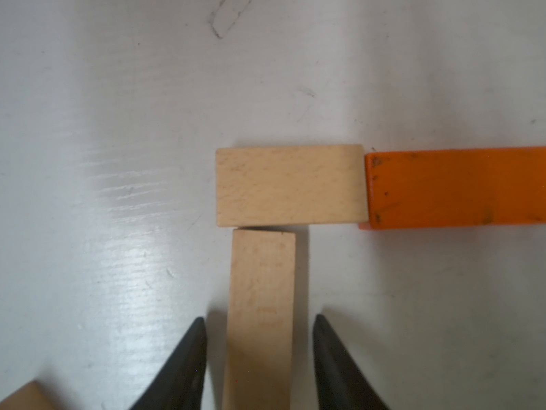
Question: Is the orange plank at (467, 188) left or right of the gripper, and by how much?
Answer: 3.3 inches right

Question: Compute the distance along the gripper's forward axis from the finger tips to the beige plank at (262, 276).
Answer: 0.2 inches

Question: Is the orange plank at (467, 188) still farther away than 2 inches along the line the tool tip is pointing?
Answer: no

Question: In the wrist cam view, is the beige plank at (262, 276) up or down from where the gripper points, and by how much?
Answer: 0.9 inches up

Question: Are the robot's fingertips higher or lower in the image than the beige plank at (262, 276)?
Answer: lower

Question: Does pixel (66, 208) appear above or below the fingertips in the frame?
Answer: above

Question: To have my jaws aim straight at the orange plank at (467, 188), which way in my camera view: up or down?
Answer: up

